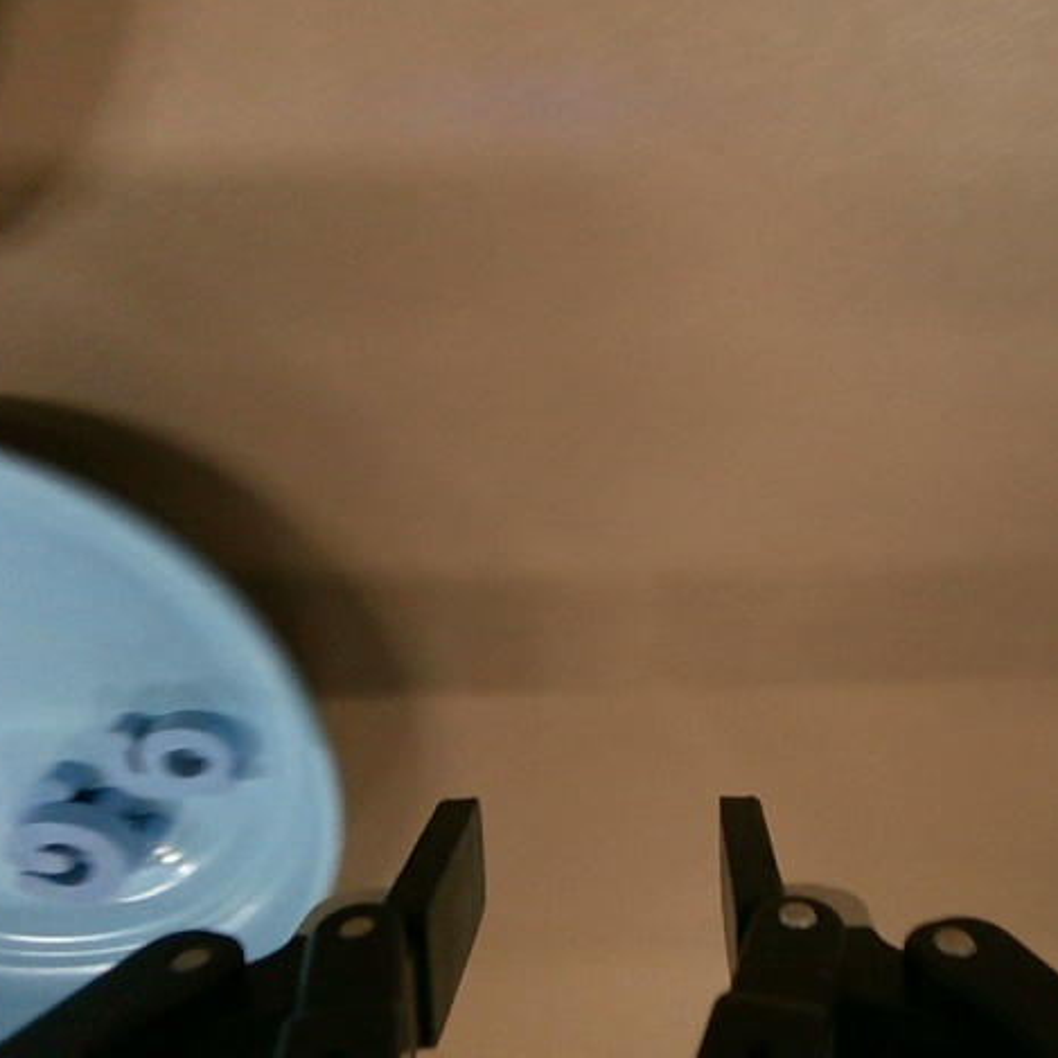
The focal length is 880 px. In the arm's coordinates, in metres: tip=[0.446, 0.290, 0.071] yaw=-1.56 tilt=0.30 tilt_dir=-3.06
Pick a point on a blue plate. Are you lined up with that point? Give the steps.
Blue plate: at (134, 770)
Spot straight below the gripper: (607, 629)
Offset right in the image ≈ -0.128 m
Offset up in the image ≈ -0.034 m
Image right, in the arm's axes = (cos(yaw), sin(yaw)) = (cos(-1.56), sin(-1.56)) = (0.011, -1.000)
Image up, in the arm's axes = (-sin(yaw), cos(yaw)) = (1.000, 0.011)
Move = offset right * image right + offset up * image up = -0.128 * (0.011, -1.000) + (-0.034) * (1.000, 0.011) = (-0.035, 0.128) m
New position = tip + move = (0.446, 0.290) + (-0.035, 0.128) = (0.411, 0.418) m
Distance to move = sqrt((-0.035)^2 + 0.128^2) = 0.133 m
Lined up (within 0.02 m)? 0.133 >= 0.02, so no
